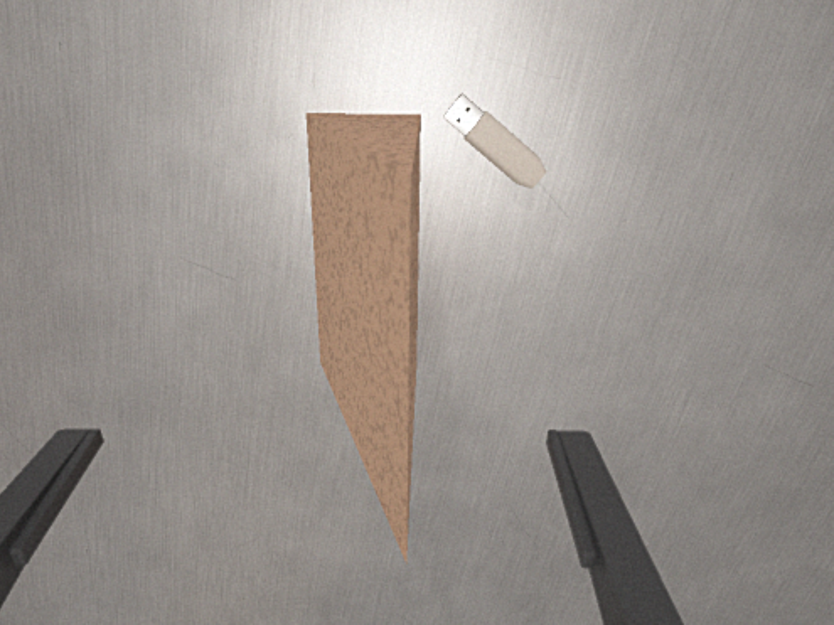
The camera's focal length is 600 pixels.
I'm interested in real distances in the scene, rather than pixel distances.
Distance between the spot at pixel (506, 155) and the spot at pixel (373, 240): 96mm
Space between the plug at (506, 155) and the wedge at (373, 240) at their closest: 9mm
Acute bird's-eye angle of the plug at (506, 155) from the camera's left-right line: 39°
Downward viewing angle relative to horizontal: 65°
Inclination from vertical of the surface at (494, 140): 89°
